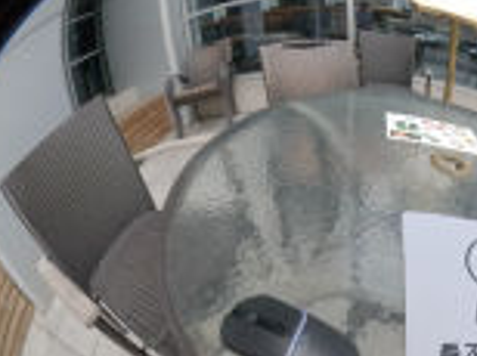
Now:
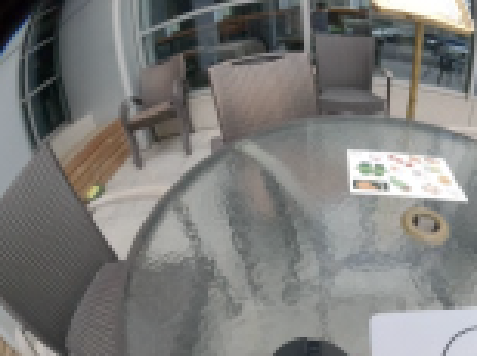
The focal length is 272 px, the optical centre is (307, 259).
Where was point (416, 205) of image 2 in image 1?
[443, 151]
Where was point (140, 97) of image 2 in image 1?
[186, 76]
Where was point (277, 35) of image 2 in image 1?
[321, 30]
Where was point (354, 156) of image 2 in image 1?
[392, 116]
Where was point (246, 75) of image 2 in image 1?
[294, 57]
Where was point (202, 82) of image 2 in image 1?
[248, 67]
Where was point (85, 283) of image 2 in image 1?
[120, 227]
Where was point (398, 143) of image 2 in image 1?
[431, 115]
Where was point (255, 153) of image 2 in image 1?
[301, 108]
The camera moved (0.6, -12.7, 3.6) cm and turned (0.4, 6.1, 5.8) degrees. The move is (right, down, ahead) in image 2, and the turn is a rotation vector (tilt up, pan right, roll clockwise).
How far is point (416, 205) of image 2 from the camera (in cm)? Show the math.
In image 1: (443, 151)
Lens distortion: too large to triangulate
Depth ≈ 41.0 cm
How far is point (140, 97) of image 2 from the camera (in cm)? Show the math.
In image 1: (186, 76)
Lens distortion: too large to triangulate
Depth ≈ 201.3 cm
